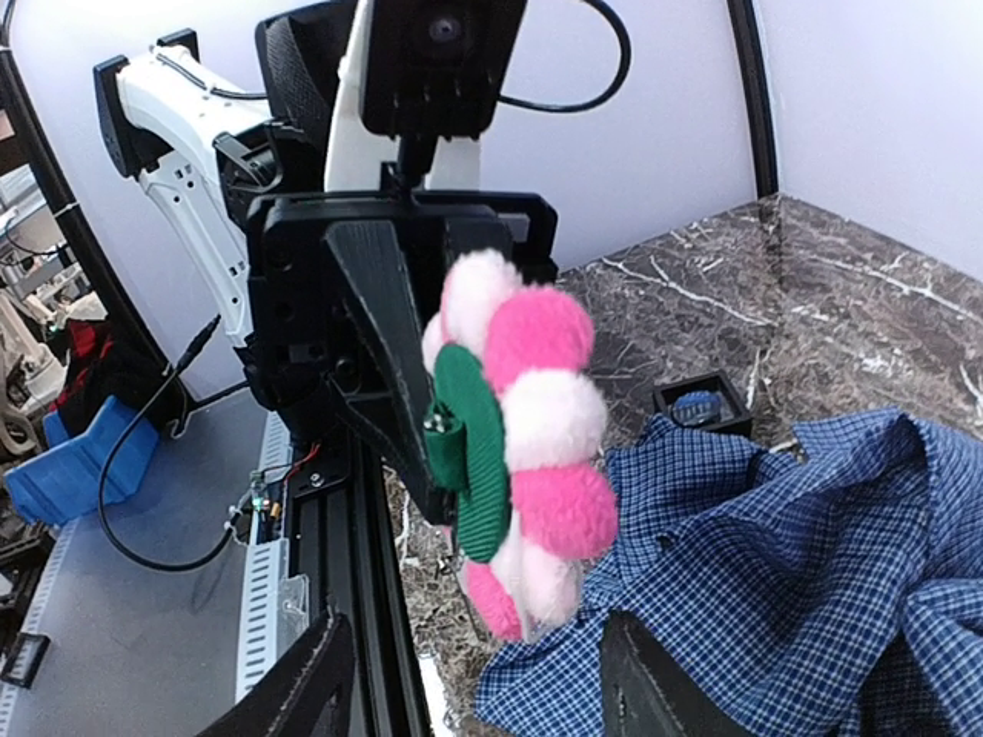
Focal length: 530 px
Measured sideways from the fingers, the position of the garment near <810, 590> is 17.2 cm right.
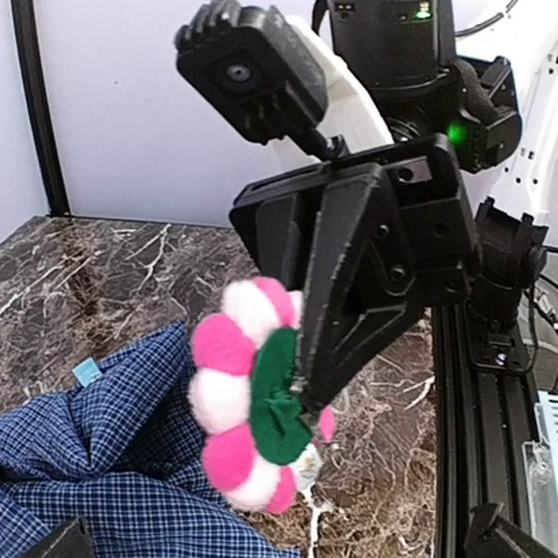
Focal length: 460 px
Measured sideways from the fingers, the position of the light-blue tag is 14.6 cm left.
